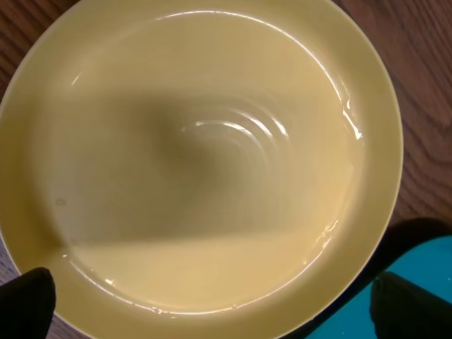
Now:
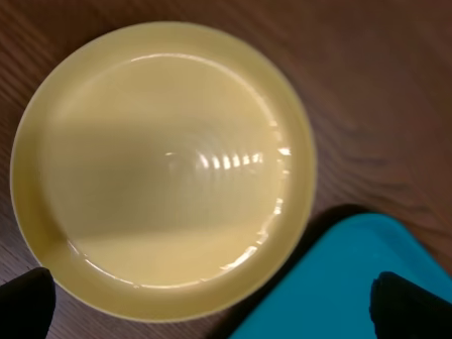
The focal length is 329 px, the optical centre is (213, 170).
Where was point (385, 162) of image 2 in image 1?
out of view
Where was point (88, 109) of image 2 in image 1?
[98, 84]
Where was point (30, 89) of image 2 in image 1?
[20, 52]
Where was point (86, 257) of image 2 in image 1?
[90, 273]
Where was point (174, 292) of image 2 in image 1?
[201, 317]
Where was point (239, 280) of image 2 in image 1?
[283, 309]
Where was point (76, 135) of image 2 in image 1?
[82, 119]
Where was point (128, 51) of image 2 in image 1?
[155, 4]
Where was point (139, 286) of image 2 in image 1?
[159, 308]
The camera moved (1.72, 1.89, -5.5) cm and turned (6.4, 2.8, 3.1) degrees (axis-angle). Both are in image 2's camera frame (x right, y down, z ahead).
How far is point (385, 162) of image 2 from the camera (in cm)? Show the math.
Match in image 1: out of view, so can't triangulate
Depth by eye ≈ 26.2 cm
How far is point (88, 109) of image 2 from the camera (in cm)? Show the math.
Match in image 1: (98, 84)
Lens distortion: small
With the camera's turn undone = (98, 84) rotated by (-6.4, -2.8, -3.1) degrees = (79, 128)
Disparity in y = 128 - 109 = 19 px
Pixels from centre = 128 - 170 = -42 px
Depth = (focal length · move down - pixels from centre · move ahead) / disparity = (329 · 1.89 - (-42) · (-5.5)) / 19 = (621.81 - 231) / 19 = 390.81 / 19 = 20.6 cm
